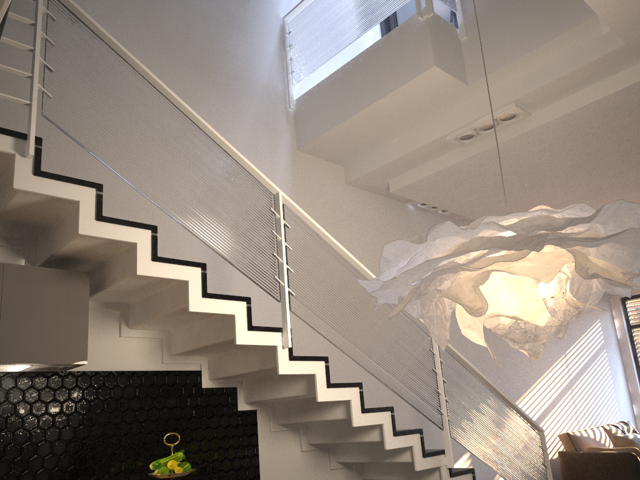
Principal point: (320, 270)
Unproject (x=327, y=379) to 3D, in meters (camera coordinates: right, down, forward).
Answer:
(0.05, 0.69, 3.50)

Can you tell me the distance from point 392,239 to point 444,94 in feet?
5.87

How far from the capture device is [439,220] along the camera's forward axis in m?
6.54

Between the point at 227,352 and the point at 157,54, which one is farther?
the point at 157,54

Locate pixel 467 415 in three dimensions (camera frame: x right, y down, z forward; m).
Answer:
(1.16, 1.14, 4.35)

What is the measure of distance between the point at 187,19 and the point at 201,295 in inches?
111

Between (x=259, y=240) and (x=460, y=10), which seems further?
(x=460, y=10)

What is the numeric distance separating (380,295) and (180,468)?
1788 millimetres

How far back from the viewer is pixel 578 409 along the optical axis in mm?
7793

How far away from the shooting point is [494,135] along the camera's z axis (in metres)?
4.69

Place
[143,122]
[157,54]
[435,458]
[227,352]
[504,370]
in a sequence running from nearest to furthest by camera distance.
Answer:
[143,122] → [227,352] → [435,458] → [157,54] → [504,370]

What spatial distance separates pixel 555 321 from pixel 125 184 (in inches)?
121

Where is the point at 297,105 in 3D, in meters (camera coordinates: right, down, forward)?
(-0.21, -1.56, 5.23)

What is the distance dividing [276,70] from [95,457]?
370cm

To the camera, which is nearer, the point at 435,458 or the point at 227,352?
the point at 227,352

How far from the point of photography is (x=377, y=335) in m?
3.86

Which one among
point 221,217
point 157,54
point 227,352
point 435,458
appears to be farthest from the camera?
point 157,54

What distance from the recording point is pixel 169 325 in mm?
3596

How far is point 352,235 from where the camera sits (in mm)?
5406

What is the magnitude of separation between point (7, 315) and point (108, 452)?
41.6 inches

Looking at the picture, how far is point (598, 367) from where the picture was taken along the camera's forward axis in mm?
8597

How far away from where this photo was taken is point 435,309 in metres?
2.10

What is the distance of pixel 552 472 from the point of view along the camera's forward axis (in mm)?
6895
